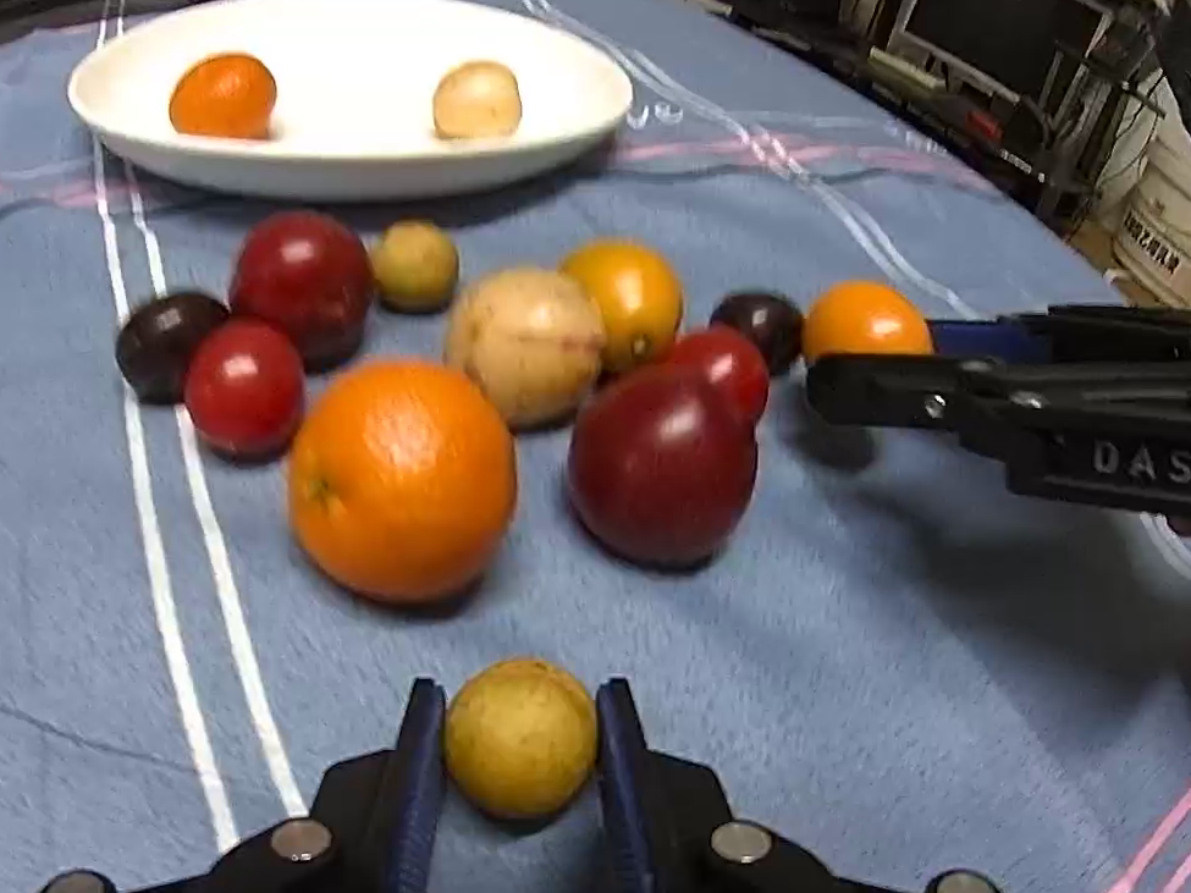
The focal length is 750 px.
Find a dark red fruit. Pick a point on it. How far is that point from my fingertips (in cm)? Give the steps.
Where the fingertips would meet: pixel (515, 703), depth ≈ 13.1 cm
Dark red fruit: pixel (662, 467), depth ≈ 14.8 cm
Forward = object depth − fingertip depth = 14.8 − 13.1 = 1.7 cm
Right of the fingertips ≈ 2.9 cm
Down from the fingertips ≈ -4.3 cm
Straight-line distance = √(forward² + right² + down²) = √(1.7² + 2.9² + (-4.3)²) = 5.5 cm
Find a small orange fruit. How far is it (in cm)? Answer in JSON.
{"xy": [222, 97], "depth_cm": 23.9}
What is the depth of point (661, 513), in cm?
15.1
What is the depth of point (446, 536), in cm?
13.0
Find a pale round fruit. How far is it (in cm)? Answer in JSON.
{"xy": [477, 99], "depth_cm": 26.8}
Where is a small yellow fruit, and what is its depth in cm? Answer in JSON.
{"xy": [522, 738], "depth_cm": 10.8}
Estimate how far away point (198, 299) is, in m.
0.169
